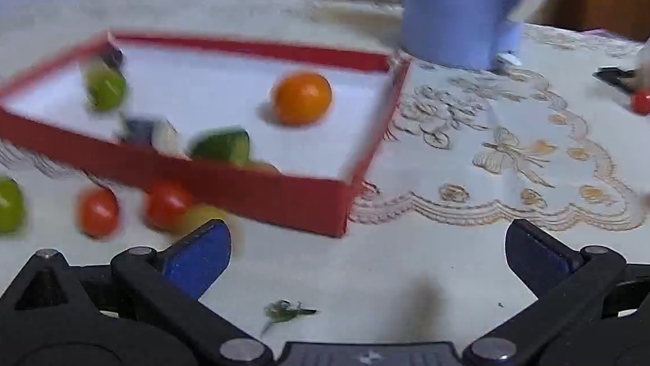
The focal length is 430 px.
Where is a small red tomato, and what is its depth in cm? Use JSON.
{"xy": [98, 205], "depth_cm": 18.3}
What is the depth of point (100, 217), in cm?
18.2
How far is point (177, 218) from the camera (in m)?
0.195
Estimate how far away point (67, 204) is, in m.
0.206
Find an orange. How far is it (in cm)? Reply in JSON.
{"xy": [302, 97], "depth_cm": 29.5}
